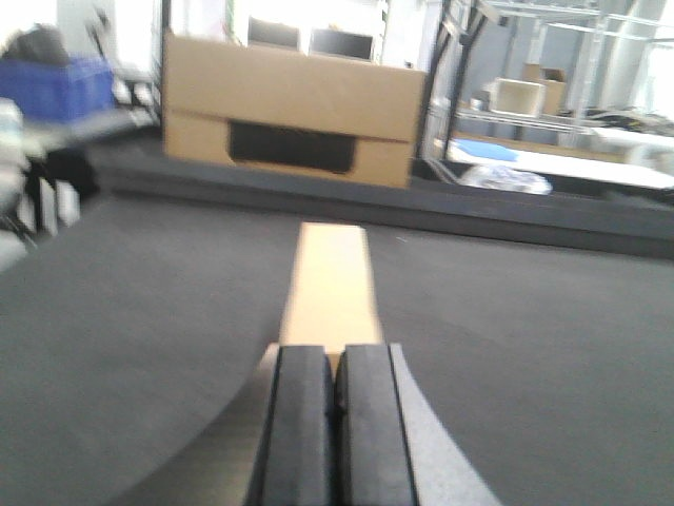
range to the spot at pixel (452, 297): 75cm
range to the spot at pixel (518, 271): 88cm
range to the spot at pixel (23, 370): 48cm
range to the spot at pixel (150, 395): 46cm
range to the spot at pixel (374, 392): 10cm
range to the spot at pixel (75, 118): 165cm
